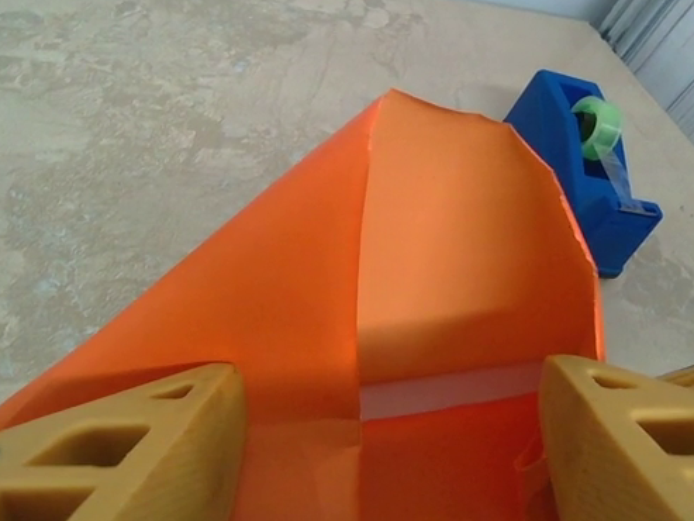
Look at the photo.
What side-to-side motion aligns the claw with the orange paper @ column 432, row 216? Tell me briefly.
Around 8 mm to the right.
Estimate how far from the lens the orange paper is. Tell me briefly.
About 99 mm.
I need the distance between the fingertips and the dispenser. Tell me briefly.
I'd put it at 323 mm.
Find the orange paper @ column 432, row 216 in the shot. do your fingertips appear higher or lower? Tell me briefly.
In the shot, the fingertips appear lower than the orange paper @ column 432, row 216.
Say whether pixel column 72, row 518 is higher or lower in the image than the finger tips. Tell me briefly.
Pixel column 72, row 518 is lower in the image.
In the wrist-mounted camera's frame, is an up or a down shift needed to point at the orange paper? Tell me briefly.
The gripper should go up.
